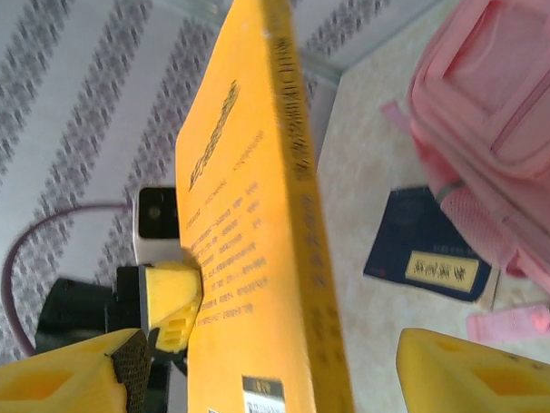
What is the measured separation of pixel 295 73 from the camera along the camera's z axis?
0.422ft

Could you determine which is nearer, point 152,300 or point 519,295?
point 152,300

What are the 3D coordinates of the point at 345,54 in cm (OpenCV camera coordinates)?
(15.8, -34.3, 80.6)

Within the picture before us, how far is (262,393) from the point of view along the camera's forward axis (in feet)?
0.39

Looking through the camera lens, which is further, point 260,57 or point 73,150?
point 73,150

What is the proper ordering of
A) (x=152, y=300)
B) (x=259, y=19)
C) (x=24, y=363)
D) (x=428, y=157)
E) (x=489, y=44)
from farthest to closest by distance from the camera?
1. (x=428, y=157)
2. (x=489, y=44)
3. (x=152, y=300)
4. (x=259, y=19)
5. (x=24, y=363)

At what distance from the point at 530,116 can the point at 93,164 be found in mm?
700

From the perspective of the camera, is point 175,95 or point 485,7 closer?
point 485,7

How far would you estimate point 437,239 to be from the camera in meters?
0.40

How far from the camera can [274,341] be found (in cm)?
11.4

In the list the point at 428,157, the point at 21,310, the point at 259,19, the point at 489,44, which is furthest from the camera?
the point at 21,310

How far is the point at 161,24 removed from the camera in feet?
2.47

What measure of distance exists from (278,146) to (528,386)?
0.286 feet

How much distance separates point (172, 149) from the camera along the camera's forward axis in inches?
29.58

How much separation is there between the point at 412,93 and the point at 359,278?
27.6cm

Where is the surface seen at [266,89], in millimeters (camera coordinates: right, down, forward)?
(-3, -42, 127)

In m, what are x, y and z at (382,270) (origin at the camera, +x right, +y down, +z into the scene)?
(0.143, 0.084, 0.474)

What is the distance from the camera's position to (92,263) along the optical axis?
27.07 inches

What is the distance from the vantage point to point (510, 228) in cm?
22.9

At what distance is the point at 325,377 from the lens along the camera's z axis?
9.5 cm

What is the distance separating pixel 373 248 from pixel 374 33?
0.46 metres

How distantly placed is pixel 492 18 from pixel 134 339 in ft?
1.10

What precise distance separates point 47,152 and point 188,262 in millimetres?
608
